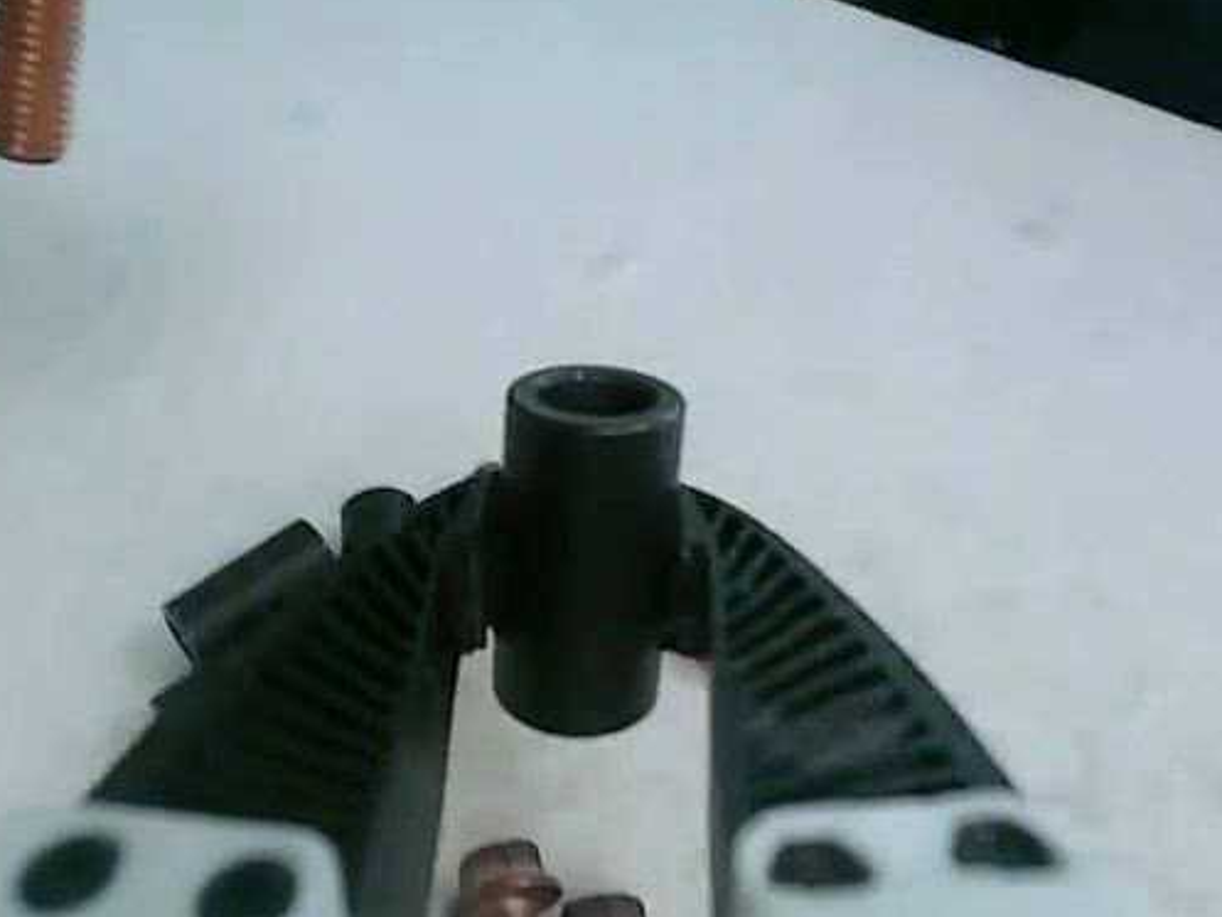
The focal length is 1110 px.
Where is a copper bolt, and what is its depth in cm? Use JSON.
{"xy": [507, 888], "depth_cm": 19.1}
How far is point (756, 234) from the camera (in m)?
0.35
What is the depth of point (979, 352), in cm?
31.3
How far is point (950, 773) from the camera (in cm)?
8.5
